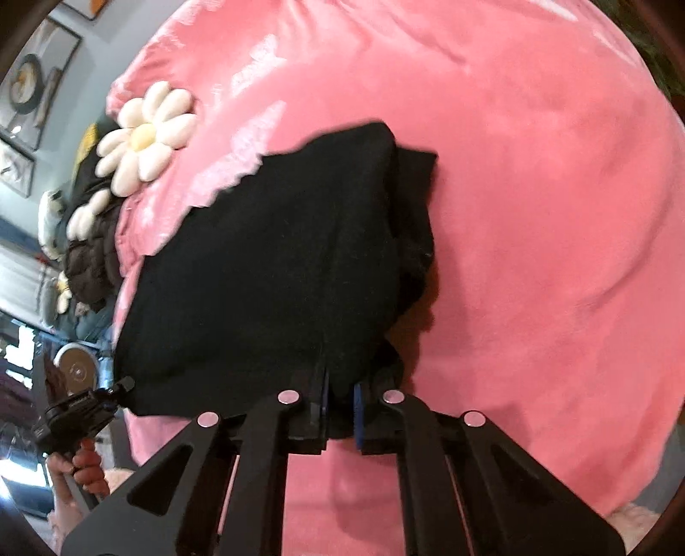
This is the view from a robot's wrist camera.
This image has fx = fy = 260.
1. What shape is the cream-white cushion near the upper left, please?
A flower with rounded petals
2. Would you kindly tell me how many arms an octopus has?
Eight arms
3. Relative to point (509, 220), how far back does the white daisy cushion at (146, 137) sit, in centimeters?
55.9
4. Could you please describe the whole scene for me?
A black gripper is reaching towards a piece of black fabric lying on a soft pink blanket or cover. A cream-white flower-shaped cushion sits near the far edge, with framed pictures on the wall behind it. At the lower left, a hand and another dark gripper can be seen by the fabric.
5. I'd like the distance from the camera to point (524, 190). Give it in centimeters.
16.0
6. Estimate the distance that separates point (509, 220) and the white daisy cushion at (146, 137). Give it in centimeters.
117.0
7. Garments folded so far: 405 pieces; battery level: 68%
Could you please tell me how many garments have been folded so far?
405 pieces
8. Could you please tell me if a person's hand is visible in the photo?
Yes, a hand is visible at the lower left.
